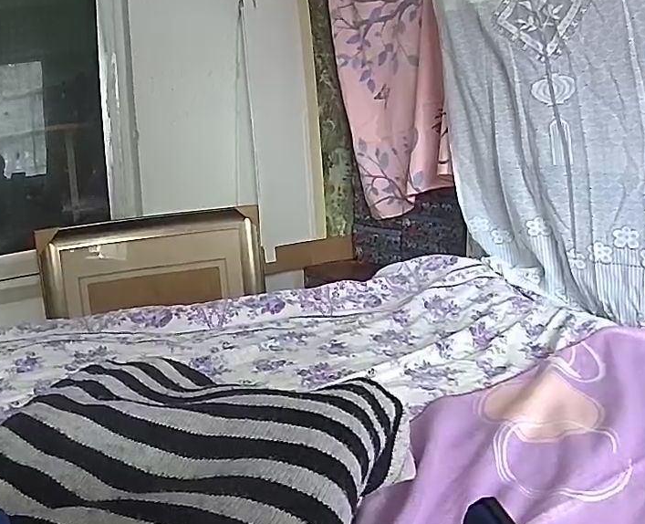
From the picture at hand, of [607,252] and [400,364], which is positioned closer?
[400,364]

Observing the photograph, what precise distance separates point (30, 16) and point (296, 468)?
1481mm

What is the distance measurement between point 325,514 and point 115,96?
1.414 metres

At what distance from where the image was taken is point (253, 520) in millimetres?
173

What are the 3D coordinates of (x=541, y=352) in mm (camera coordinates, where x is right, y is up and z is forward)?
(312, -118, 730)

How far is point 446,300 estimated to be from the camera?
951mm

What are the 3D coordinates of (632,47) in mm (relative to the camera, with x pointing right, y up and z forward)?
(492, 343, 718)

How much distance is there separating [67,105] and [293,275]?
0.846 meters

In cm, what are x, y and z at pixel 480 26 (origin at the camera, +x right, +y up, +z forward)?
(30.9, 44.9, 95.3)

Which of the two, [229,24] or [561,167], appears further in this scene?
[229,24]

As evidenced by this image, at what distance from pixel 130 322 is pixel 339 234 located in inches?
38.29

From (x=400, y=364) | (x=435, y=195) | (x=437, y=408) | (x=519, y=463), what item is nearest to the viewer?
(x=519, y=463)

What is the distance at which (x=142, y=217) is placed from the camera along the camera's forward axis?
1.476 metres

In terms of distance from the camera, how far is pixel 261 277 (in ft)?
5.349

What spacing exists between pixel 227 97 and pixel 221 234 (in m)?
0.390

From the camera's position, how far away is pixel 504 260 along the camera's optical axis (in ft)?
3.422

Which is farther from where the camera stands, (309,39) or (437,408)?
(309,39)

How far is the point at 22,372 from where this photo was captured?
2.007 feet

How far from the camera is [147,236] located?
141.2 cm

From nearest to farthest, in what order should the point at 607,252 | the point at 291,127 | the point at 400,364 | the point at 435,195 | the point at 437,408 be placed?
the point at 437,408 < the point at 400,364 < the point at 607,252 < the point at 435,195 < the point at 291,127

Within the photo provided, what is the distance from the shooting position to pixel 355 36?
57.70 inches

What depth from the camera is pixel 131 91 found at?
137.1 cm

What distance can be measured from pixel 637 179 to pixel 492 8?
15.95 inches
